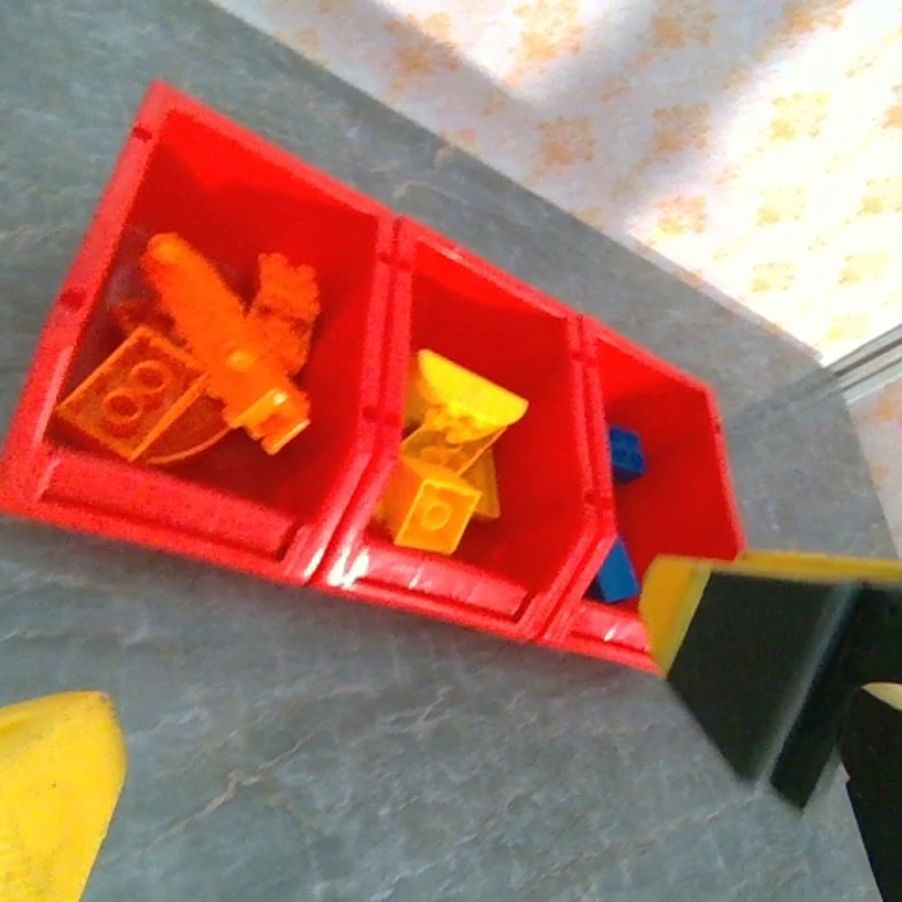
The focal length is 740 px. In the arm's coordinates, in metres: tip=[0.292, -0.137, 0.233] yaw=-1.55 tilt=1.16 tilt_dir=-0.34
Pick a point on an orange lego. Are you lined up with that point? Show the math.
Orange lego: pixel (262, 403)
Spot straight below the gripper: (64, 852)
Offset right in the picture ~ 0.013 m
Offset up in the picture ~ 0.148 m
Picture right, in the arm's axes = (cos(yaw), sin(yaw)) = (cos(-1.55), sin(-1.55)) = (0.021, -1.000)
Picture up, in the arm's axes = (-sin(yaw), cos(yaw)) = (1.000, 0.021)
Move = offset right * picture right + offset up * picture up = 0.013 * (0.021, -1.000) + 0.148 * (1.000, 0.021) = (0.148, -0.010) m
New position = tip + move = (0.292, -0.137) + (0.148, -0.010) = (0.440, -0.147) m
Length of the move = sqrt(0.148**2 + (-0.010)**2) = 0.148 m
Lined up (within 0.02 m)? 0.148 >= 0.02, so no
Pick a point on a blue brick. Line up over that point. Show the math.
Blue brick: pixel (624, 442)
Spot straight below the gripper: (64, 852)
Offset right in the picture ~ 0.268 m
Offset up in the picture ~ 0.252 m
Picture right, in the arm's axes = (cos(yaw), sin(yaw)) = (cos(-1.55), sin(-1.55)) = (0.021, -1.000)
Picture up, in the arm's axes = (-sin(yaw), cos(yaw)) = (1.000, 0.021)
Move = offset right * picture right + offset up * picture up = 0.268 * (0.021, -1.000) + 0.252 * (1.000, 0.021) = (0.258, -0.263) m
New position = tip + move = (0.292, -0.137) + (0.258, -0.263) = (0.550, -0.400) m
Length of the move = sqrt(0.258**2 + (-0.263)**2) = 0.368 m
Lined up already (within 0.02 m)? 0.368 >= 0.02, so no
